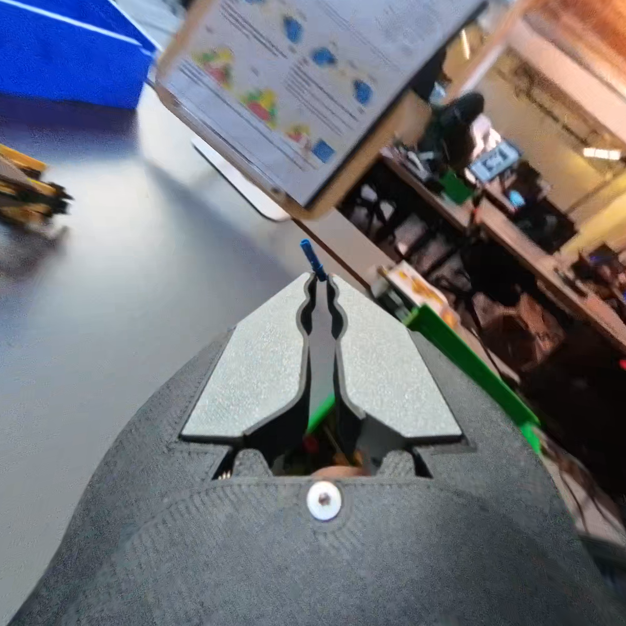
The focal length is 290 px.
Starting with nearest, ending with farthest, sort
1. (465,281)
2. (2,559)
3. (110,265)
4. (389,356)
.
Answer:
(389,356) < (2,559) < (110,265) < (465,281)

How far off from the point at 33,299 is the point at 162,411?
27.1cm

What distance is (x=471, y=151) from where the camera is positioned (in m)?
2.027

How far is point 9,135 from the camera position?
0.331 m

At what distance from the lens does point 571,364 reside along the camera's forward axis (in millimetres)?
585

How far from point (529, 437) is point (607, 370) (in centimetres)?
44.3

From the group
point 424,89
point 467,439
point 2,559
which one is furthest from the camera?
point 424,89

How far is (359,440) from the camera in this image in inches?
2.88

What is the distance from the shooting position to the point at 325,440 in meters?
0.305

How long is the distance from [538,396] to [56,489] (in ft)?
2.424

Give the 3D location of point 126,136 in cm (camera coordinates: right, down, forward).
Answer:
(-28.1, -26.7, 43.5)

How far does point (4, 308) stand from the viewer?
238 mm

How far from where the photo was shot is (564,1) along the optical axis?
3.865 metres

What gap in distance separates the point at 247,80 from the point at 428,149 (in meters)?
1.754

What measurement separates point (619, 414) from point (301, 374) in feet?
3.013

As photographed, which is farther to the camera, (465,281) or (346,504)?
(465,281)

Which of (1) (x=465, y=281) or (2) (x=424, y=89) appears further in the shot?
(1) (x=465, y=281)

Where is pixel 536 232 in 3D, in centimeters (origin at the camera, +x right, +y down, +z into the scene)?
(157.1, -56.5, 194.2)

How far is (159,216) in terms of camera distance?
1.238ft

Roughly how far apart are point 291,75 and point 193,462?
0.508m

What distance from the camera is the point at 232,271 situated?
0.386 m

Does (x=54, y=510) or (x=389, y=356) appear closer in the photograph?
(x=389, y=356)

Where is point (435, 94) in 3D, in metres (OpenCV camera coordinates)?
(0.747, -1.325, 1.674)
